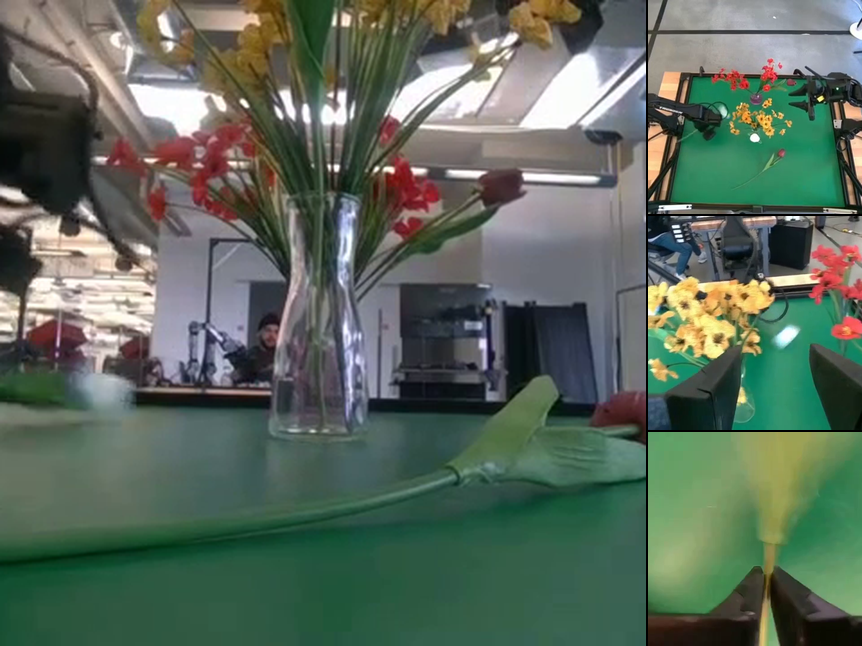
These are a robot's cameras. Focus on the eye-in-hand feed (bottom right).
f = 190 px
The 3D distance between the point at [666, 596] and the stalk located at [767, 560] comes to 3.0 in.
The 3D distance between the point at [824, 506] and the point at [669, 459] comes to 3.4 in.
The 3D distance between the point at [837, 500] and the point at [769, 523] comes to 1.4 in.
